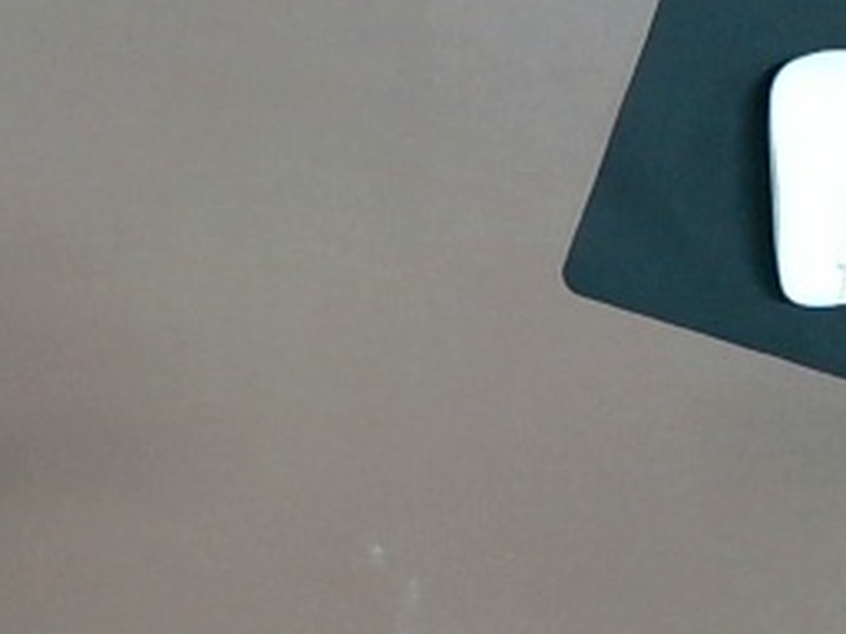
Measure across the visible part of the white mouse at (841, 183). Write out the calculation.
Actual span ≈ 11.0 cm
Endpoints: (841, 51), (841, 305)
Span in the image = 305 − 51 = 254 px
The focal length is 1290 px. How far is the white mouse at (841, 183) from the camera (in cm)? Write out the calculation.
Depth = focal length × actual span / span in the image = 1290 × 11.0 / 254 = 55.9 cm
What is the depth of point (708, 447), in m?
0.594
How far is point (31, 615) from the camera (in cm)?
61.2
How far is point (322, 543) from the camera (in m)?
0.604
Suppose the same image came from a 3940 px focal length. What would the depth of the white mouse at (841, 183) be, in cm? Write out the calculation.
Depth = focal length × actual span / span in the image = 3940 × 11.0 / 254 = 170.6 cm
